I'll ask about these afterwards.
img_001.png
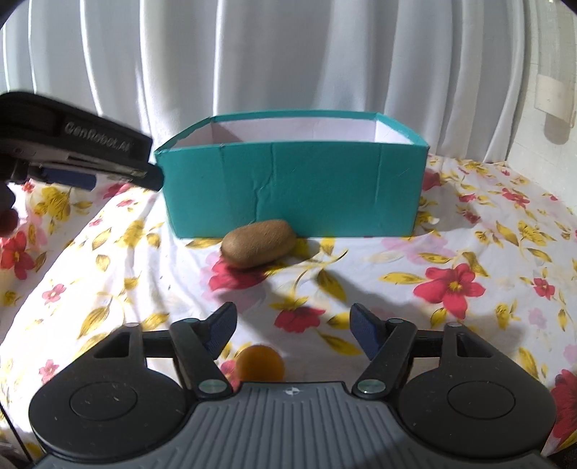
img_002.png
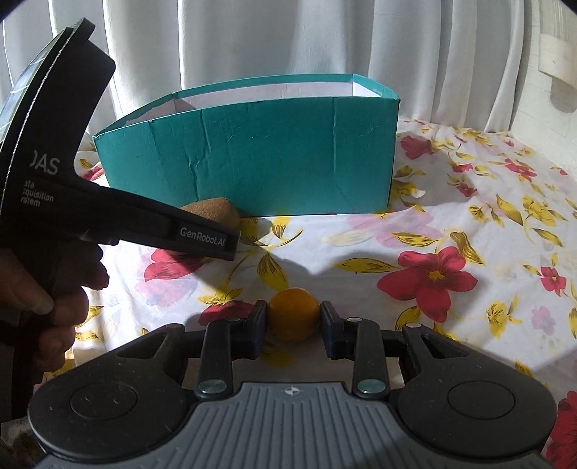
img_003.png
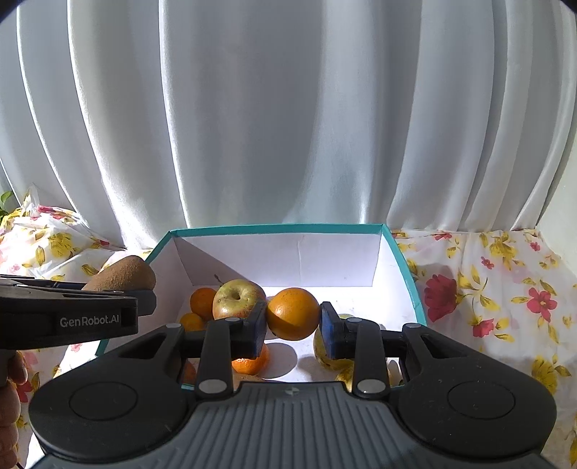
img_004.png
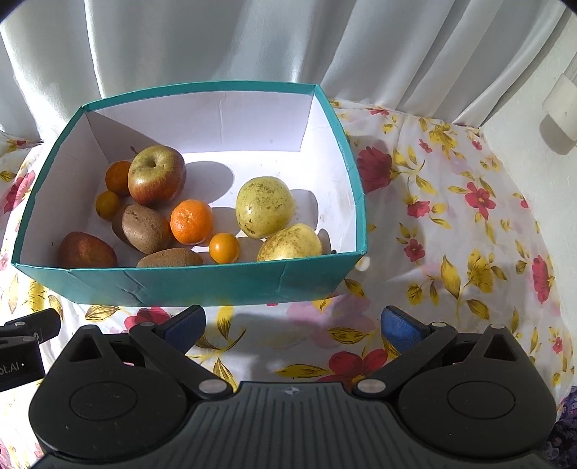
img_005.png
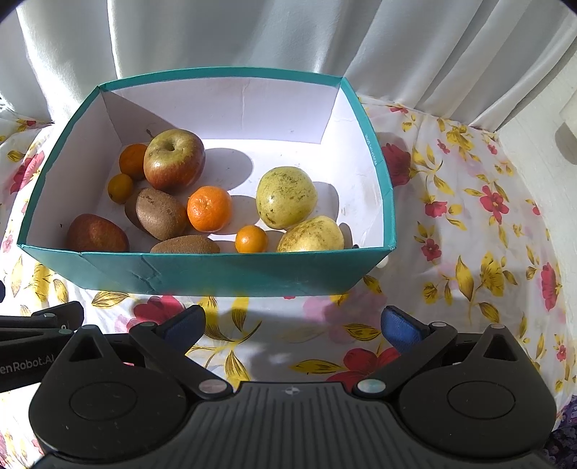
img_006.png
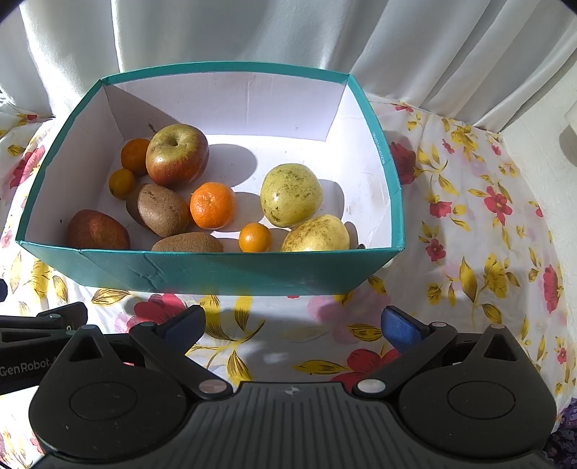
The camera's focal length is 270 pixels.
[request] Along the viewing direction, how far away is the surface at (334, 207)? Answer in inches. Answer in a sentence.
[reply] The distance between the lens and the surface at (334, 207) is 11 inches.
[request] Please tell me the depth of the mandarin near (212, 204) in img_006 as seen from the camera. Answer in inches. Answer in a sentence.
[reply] The estimated depth of the mandarin near (212, 204) in img_006 from the camera is 9 inches.
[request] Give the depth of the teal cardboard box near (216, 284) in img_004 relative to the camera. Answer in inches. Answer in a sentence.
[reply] In camera coordinates, the teal cardboard box near (216, 284) in img_004 has a depth of 7 inches.
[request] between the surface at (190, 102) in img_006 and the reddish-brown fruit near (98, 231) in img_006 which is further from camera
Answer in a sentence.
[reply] Of the pair the surface at (190, 102) in img_006 and the reddish-brown fruit near (98, 231) in img_006, the one farther out is the surface at (190, 102) in img_006.
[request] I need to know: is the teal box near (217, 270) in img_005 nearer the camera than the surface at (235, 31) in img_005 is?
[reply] yes
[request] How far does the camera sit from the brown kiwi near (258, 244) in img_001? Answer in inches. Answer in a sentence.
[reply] Measured from the camera, the brown kiwi near (258, 244) in img_001 is 9 inches away.
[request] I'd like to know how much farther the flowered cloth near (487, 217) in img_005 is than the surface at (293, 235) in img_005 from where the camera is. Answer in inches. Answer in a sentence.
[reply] Subtracting the depth of the surface at (293, 235) in img_005 from that of the flowered cloth near (487, 217) in img_005 gives 4 inches.
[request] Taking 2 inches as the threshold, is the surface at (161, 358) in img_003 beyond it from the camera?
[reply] yes
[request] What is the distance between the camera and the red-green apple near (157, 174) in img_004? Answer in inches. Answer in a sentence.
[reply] The red-green apple near (157, 174) in img_004 is at a depth of 9 inches.
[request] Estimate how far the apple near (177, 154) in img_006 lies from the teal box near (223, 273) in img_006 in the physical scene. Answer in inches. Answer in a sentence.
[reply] The Euclidean distance from the teal box near (223, 273) in img_006 to the apple near (177, 154) in img_006 measures 5 inches.
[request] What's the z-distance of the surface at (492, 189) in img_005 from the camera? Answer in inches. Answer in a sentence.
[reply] The surface at (492, 189) in img_005 has a depth from the camera of 14 inches.
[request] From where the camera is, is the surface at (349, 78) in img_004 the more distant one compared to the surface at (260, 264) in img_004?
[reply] yes
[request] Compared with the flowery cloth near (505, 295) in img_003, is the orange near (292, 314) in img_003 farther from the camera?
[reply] no
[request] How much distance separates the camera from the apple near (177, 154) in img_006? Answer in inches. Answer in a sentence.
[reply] The depth of the apple near (177, 154) in img_006 is 9 inches.
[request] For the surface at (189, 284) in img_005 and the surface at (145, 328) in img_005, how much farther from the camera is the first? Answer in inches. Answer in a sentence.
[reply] Measured from the camera, the surface at (189, 284) in img_005 sits behind the surface at (145, 328) in img_005 by 4 inches.
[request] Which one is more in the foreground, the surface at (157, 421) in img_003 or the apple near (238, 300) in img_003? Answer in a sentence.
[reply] Of the two, the surface at (157, 421) in img_003 and the apple near (238, 300) in img_003, the one nearest the camera is the surface at (157, 421) in img_003.
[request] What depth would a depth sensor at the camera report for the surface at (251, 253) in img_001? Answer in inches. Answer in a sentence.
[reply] From the lens, the surface at (251, 253) in img_001 is about 9 inches away.
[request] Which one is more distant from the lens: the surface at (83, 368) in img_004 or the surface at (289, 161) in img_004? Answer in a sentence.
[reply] Of the pair the surface at (83, 368) in img_004 and the surface at (289, 161) in img_004, the one farther out is the surface at (289, 161) in img_004.
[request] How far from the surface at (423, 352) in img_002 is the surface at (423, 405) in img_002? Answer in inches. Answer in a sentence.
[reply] In the real scene, the surface at (423, 405) in img_002 and the surface at (423, 352) in img_002 are separated by 1 inch, point to point.
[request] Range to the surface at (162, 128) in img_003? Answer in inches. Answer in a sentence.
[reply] In camera coordinates, the surface at (162, 128) in img_003 has a depth of 13 inches.
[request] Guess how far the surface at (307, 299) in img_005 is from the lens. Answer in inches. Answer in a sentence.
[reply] From the lens, the surface at (307, 299) in img_005 is about 10 inches away.
